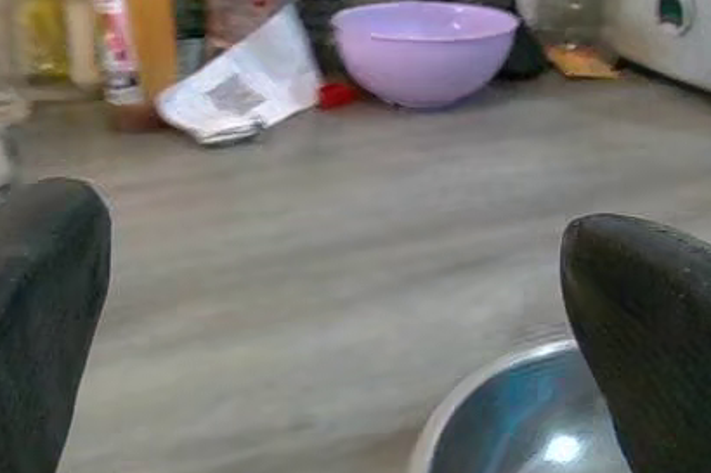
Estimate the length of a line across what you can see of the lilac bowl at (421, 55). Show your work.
Real size ~ 11.9 cm
Opposite edges: (342, 55), (507, 55)
Apparent size = 507 - 342 = 165 px
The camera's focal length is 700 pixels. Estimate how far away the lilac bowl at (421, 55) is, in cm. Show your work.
Depth = focal length * real size / apparent size = 700 * 11.9 / 165 = 50.5 cm
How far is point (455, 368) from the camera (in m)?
0.260
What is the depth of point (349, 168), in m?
0.430
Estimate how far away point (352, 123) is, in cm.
50.1
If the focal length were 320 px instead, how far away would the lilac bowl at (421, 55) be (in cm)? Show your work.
Depth = focal length * real size / apparent size = 320 * 11.9 / 165 = 23.1 cm
